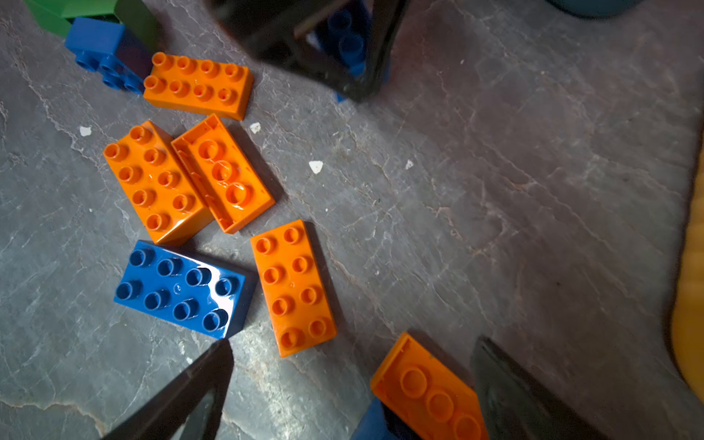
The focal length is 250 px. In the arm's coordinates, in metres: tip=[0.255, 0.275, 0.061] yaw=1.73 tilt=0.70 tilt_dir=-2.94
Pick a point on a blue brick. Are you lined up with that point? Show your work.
Blue brick: pixel (194, 294)
Where the gripper would land if lowered vertically: (348, 328)
Offset right in the image ≈ -0.080 m
Offset up in the image ≈ 0.019 m
Image right, in the arm's axes = (cos(yaw), sin(yaw)) = (cos(1.73), sin(1.73)) = (-0.159, 0.987)
Image up, in the arm's axes = (-sin(yaw), cos(yaw)) = (-0.987, -0.159)
Move = offset right × image right + offset up × image up = -0.080 × (-0.159, 0.987) + 0.019 × (-0.987, -0.159) = (-0.006, -0.082) m
Goal = tip + move = (0.255, 0.275) + (-0.006, -0.082) = (0.249, 0.193) m
Length of the move = √((-0.006)² + (-0.082)²) = 0.082 m
Lined up (within 0.02 m)? 0.082 ≥ 0.02, so no
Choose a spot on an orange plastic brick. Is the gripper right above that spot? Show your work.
Orange plastic brick: pixel (294, 294)
Where the gripper would land if lowered vertically: (348, 328)
Offset right in the image ≈ -0.030 m
Offset up in the image ≈ 0.018 m
Image right, in the arm's axes = (cos(yaw), sin(yaw)) = (cos(1.73), sin(1.73)) = (-0.159, 0.987)
Image up, in the arm's axes = (-sin(yaw), cos(yaw)) = (-0.987, -0.159)
Move = offset right × image right + offset up × image up = -0.030 × (-0.159, 0.987) + 0.018 × (-0.987, -0.159) = (-0.013, -0.032) m
Goal = tip + move = (0.255, 0.275) + (-0.013, -0.032) = (0.242, 0.243) m
Length of the move = √((-0.013)² + (-0.032)²) = 0.035 m
Lined up (within 0.02 m)? 0.035 ≥ 0.02, so no
